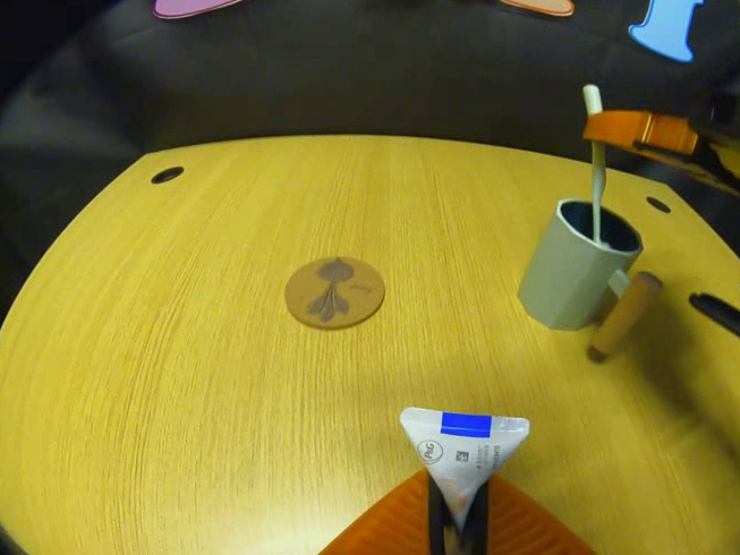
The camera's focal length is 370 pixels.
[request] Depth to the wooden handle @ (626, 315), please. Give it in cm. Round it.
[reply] 21 cm or so.
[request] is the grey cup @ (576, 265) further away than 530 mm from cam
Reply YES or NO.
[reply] NO
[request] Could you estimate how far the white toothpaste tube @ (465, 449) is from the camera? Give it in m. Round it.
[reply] Looks like 0.11 m.
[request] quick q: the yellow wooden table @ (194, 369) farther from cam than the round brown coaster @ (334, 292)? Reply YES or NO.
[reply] NO
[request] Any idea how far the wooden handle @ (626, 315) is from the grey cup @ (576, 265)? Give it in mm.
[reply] 59 mm
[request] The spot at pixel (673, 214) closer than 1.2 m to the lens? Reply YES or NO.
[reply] YES
